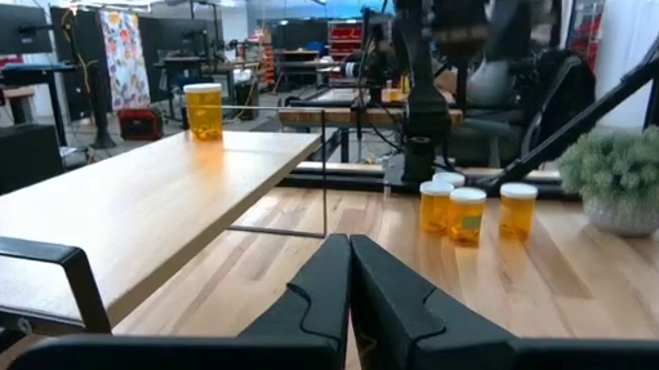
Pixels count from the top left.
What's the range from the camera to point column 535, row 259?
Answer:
527 mm.
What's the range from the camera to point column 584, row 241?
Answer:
572 mm.
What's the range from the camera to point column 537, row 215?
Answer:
657 mm.
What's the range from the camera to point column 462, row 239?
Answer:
568 mm.
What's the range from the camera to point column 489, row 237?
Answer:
588 mm.
